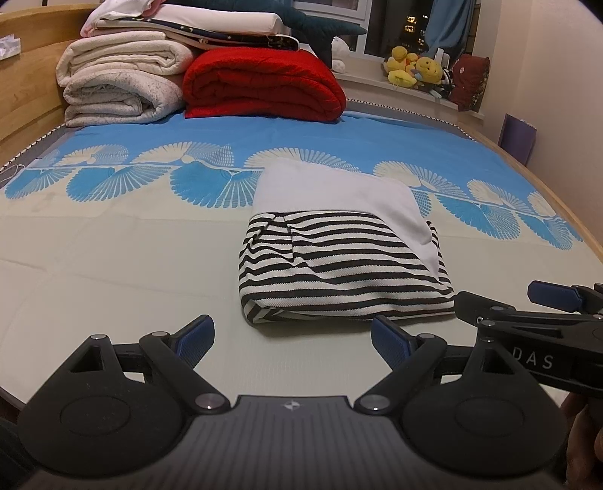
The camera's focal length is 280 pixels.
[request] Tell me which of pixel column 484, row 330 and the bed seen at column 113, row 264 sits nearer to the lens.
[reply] Pixel column 484, row 330 is nearer.
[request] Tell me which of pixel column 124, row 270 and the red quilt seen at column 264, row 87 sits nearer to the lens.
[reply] Pixel column 124, row 270 is nearer.
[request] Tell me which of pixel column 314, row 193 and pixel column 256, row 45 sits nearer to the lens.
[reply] Pixel column 314, row 193 is nearer.
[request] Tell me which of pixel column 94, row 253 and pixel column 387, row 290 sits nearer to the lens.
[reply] Pixel column 387, row 290 is nearer.
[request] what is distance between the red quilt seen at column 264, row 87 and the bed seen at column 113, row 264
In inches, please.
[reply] Somewhere around 31.4 inches.
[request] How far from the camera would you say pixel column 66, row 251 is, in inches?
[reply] About 14.2 inches.
